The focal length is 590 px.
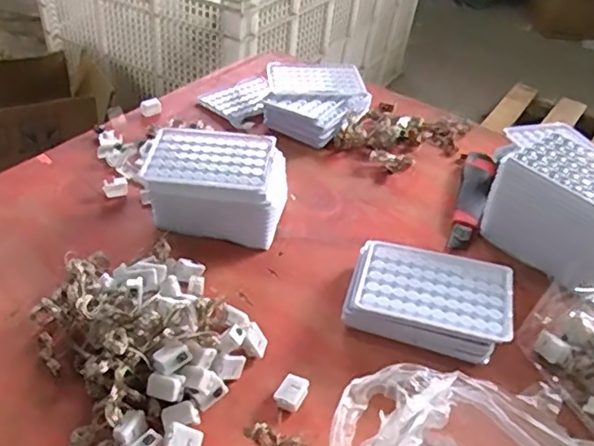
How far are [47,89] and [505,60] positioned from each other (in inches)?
62.89

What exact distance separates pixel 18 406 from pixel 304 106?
1.673 ft

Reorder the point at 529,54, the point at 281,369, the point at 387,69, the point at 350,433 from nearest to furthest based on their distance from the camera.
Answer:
1. the point at 350,433
2. the point at 281,369
3. the point at 387,69
4. the point at 529,54

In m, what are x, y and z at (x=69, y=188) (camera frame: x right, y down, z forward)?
(-0.263, -0.040, 0.660)

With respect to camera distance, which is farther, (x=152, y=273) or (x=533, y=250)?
(x=533, y=250)

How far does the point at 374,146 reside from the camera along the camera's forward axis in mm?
770

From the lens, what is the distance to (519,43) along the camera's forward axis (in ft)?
7.70

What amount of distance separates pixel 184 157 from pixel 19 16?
56.05 inches

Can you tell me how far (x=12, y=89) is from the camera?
4.557ft

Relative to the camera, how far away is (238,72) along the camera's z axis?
3.095 ft

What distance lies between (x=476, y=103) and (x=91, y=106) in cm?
120.5

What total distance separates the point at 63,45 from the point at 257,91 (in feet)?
2.99

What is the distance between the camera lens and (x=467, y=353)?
517 mm

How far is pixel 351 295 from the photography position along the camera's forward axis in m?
0.54

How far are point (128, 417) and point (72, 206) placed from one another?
0.29 meters

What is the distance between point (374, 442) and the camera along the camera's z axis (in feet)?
1.34

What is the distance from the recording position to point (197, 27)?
1.25 meters

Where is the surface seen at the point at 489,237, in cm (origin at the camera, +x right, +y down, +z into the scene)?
(20.5, 1.6, 65.2)

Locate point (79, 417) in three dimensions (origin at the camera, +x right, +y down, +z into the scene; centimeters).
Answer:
(-16.9, 15.1, 43.9)

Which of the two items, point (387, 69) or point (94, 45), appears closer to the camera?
point (94, 45)

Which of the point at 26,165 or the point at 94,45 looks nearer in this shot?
the point at 26,165

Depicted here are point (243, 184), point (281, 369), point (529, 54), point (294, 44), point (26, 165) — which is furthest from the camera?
point (529, 54)

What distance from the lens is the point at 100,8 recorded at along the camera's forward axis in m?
1.37
